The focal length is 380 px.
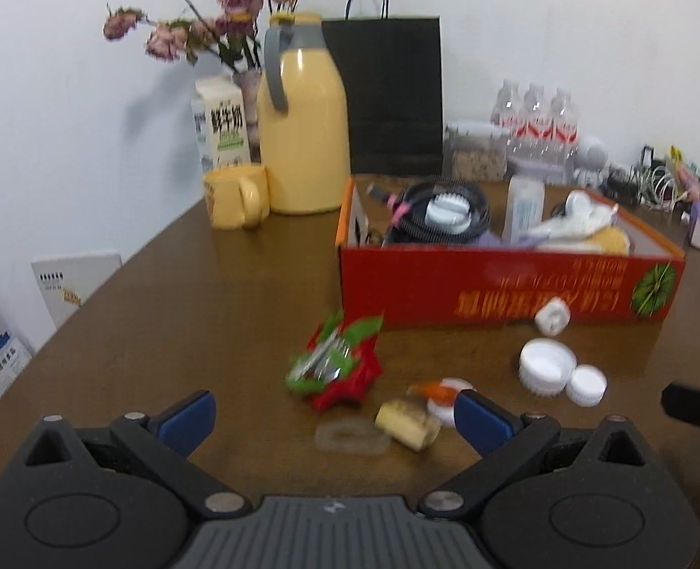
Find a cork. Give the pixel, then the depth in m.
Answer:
(406, 425), 0.186 m

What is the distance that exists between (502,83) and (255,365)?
726 millimetres

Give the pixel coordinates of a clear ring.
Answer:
[351,437]

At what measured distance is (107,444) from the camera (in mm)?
75

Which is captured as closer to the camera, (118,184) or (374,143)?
(374,143)

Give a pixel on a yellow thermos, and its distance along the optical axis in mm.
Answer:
[301,116], 482 mm

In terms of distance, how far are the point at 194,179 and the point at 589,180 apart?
88.8 centimetres

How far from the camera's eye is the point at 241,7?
437 millimetres

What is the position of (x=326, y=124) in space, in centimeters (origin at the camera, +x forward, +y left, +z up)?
(50.4, 3.2, 23.0)

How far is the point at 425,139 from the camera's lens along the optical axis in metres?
0.62

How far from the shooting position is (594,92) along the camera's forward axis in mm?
628

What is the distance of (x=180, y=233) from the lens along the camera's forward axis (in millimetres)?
513

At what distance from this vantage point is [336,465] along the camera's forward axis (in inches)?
7.21

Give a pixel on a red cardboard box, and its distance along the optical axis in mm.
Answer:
(504, 287), 261 mm

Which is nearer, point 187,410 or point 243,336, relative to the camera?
point 187,410

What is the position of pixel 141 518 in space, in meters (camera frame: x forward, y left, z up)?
(0.047, 0.035, -0.039)

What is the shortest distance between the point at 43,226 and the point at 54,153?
0.798ft

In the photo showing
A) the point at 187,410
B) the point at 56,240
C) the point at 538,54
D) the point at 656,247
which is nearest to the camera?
the point at 187,410

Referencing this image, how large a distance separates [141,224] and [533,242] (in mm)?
875

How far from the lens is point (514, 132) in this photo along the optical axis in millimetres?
653

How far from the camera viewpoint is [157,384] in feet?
0.78
